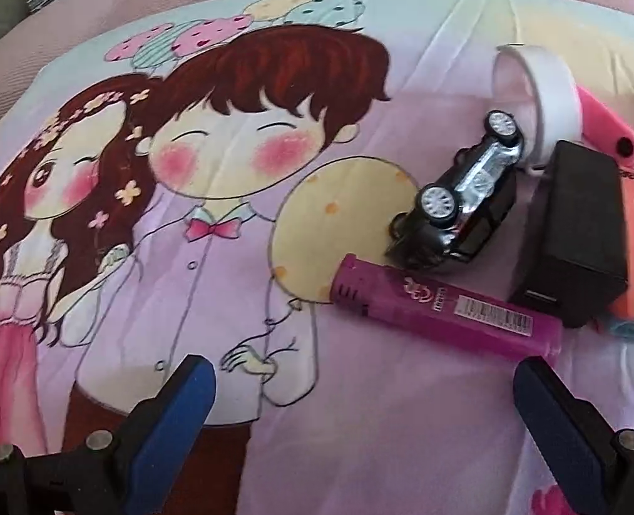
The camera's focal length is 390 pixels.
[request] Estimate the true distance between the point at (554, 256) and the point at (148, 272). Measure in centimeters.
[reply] It's about 15.0 centimeters.
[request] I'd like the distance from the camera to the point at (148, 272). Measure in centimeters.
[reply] It's 15.4 centimeters away.
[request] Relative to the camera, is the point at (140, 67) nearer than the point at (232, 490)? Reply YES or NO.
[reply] NO.
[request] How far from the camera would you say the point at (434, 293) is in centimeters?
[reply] 11.6 centimeters or so.
